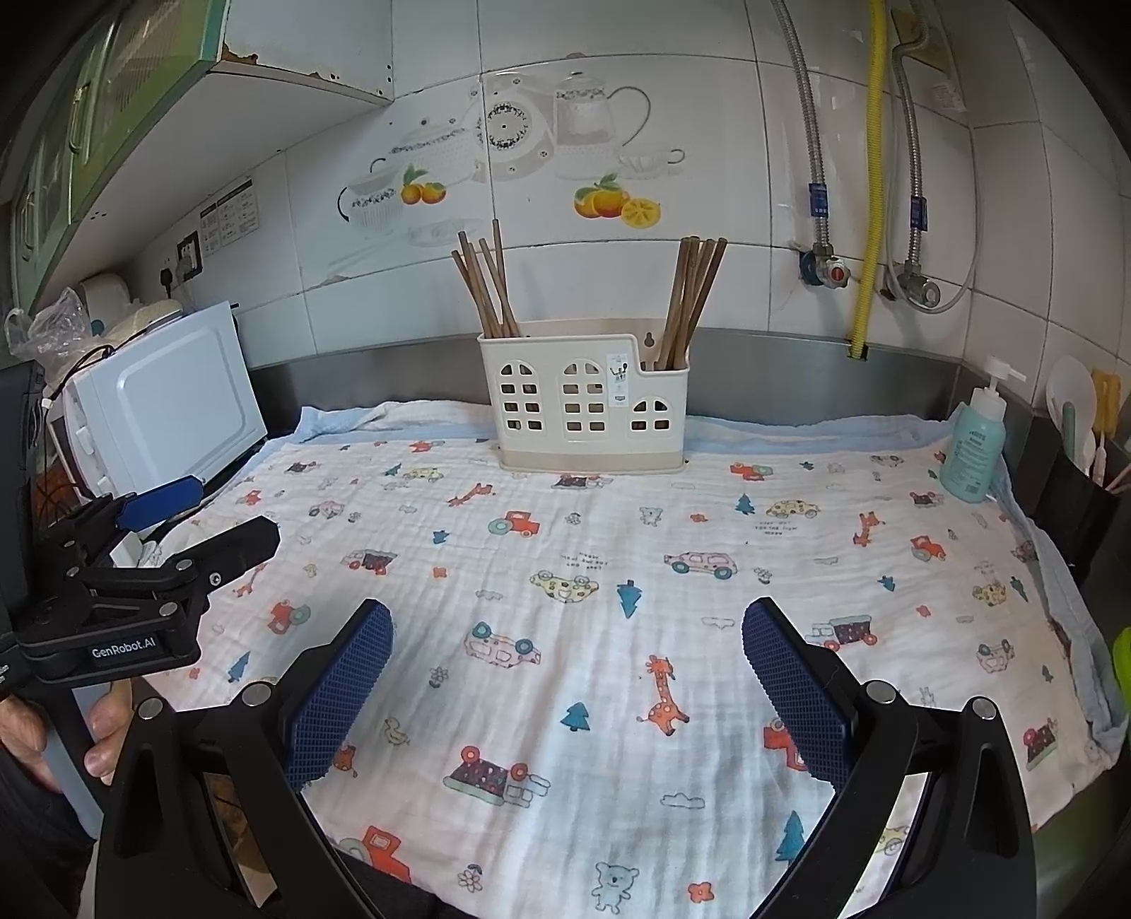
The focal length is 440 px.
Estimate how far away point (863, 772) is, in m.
0.05
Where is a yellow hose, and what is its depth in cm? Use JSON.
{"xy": [857, 339], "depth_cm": 43.1}
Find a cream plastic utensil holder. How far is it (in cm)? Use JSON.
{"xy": [575, 404], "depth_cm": 40.1}
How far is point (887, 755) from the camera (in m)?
0.05
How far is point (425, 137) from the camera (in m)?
0.40
